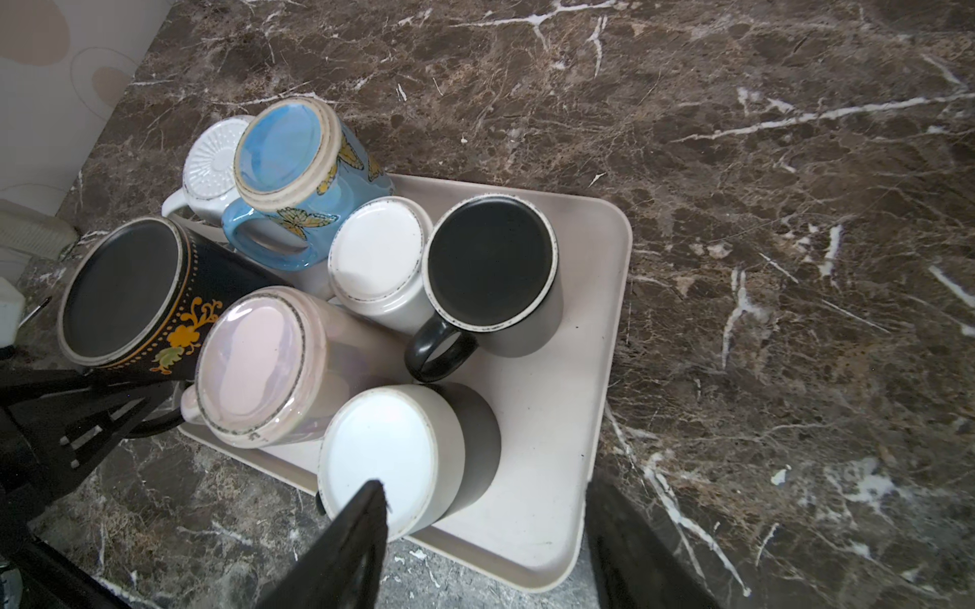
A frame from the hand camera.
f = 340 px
<question>From the image, estimate how long the blue butterfly-printed mug @ [306, 172] really is. Report lengths in cm. Leave out the unit.</question>
<answer>12.6</answer>
<question>How far off is the beige rectangular plastic tray @ [516, 536] from whoever took this picture in cm? Leave out the unit.</question>
<answer>23.8</answer>
<question>Depth reading at the blue butterfly-printed mug @ [306, 172] in cm? Leave out the unit.</question>
<answer>21.6</answer>
